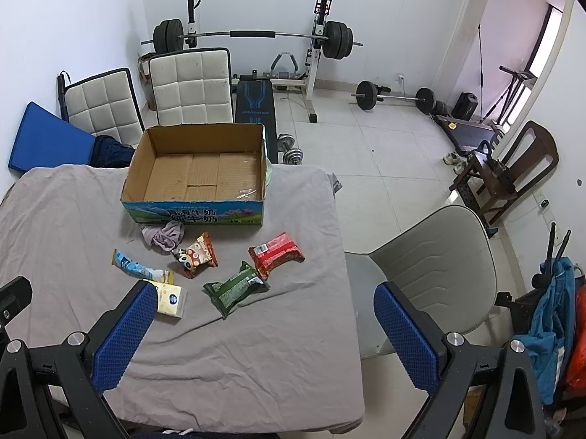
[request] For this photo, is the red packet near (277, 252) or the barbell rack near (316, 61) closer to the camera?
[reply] The red packet.
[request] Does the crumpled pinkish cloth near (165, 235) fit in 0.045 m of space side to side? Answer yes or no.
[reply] No.
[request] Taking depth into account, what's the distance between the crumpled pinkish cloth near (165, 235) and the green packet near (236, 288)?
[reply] Approx. 0.202 m.
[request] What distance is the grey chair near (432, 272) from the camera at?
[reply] Approx. 0.638 m.
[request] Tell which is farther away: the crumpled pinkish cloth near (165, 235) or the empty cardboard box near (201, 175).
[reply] The empty cardboard box.
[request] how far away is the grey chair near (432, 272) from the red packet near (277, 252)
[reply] Approx. 0.484 m.
